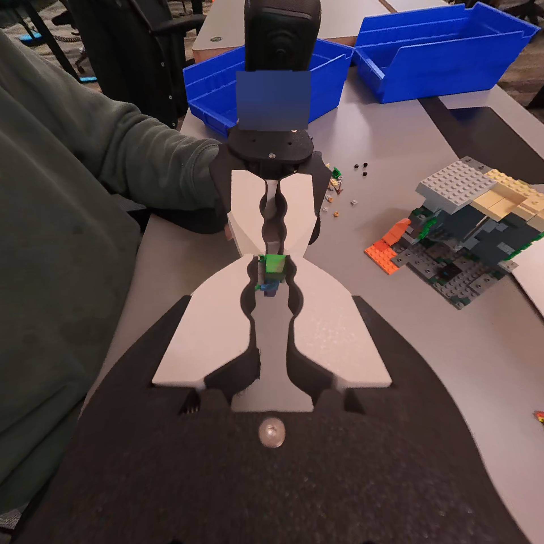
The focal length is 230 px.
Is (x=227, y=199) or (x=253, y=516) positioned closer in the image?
(x=253, y=516)

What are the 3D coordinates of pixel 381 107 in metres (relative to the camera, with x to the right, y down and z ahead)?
(0.255, -0.382, 0.530)

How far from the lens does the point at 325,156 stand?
44.9 cm

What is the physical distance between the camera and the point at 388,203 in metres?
0.375

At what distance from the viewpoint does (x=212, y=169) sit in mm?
177

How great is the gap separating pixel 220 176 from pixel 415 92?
0.606m

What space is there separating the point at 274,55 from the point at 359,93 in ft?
1.866

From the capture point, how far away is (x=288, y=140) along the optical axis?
19.5 centimetres

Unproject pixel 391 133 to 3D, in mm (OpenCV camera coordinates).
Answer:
(250, -287, 475)

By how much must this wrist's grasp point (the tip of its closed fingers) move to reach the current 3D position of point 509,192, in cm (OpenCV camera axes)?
(25.6, -7.7, 10.3)

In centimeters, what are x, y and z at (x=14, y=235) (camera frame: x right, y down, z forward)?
(-23.3, -3.3, 20.6)

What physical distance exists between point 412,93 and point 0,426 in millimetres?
844

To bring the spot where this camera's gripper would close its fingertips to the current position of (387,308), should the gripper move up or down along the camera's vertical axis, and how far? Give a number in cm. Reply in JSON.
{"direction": "down", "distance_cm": 5.4}

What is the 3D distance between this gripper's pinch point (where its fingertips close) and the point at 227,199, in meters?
0.059

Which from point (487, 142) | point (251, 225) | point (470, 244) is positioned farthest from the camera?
point (487, 142)

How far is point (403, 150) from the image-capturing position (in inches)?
17.49

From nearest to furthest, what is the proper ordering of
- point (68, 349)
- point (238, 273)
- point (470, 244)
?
point (238, 273) < point (68, 349) < point (470, 244)

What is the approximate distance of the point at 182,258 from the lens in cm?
34.4

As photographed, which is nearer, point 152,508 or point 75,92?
point 152,508

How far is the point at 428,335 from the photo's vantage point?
0.264 meters

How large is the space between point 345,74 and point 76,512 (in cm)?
66.4

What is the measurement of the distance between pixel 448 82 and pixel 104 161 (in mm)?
714

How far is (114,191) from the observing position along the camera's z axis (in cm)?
37.2

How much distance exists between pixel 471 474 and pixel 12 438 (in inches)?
13.80

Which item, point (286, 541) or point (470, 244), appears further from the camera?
point (470, 244)

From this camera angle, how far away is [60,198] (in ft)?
0.801

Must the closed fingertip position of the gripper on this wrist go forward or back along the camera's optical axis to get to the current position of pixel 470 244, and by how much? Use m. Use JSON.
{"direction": "forward", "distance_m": 0.163}
